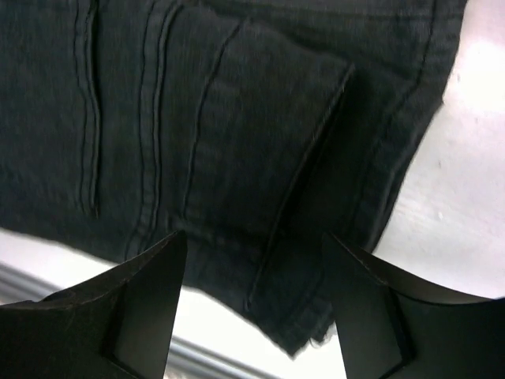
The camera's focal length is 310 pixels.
Operator: If the photo were flipped horizontally, which side would the back pocket at column 50, row 114 be on, right or left?
Robot: right
Operator: Someone sees this photo directly on a screen. Which half, left or right, should they look at to find the back pocket at column 50, row 114?
Robot: left
